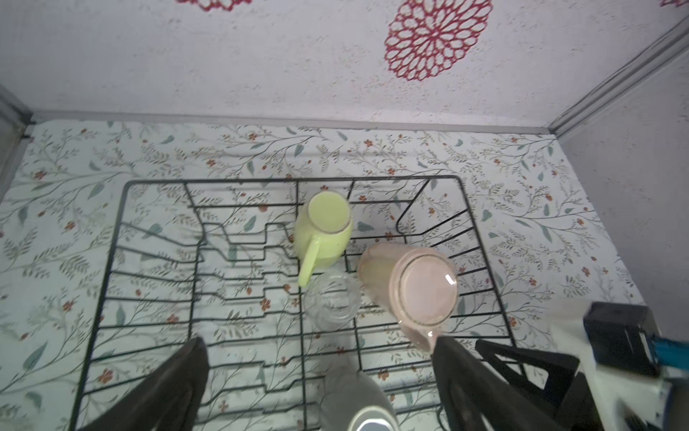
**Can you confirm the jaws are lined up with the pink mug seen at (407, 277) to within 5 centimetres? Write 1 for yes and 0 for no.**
0

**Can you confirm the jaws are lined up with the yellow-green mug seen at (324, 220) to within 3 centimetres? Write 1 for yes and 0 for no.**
0

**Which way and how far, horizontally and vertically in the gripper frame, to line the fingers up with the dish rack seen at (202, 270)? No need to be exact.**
left 19 centimetres, down 15 centimetres

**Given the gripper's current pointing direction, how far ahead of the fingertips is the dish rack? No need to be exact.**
23 centimetres

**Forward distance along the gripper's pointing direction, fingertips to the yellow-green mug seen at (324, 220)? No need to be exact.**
19 centimetres

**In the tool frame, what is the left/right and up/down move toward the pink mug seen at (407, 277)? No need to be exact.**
right 8 centimetres, down 8 centimetres

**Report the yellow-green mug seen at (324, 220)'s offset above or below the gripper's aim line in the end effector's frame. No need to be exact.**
down 5 centimetres

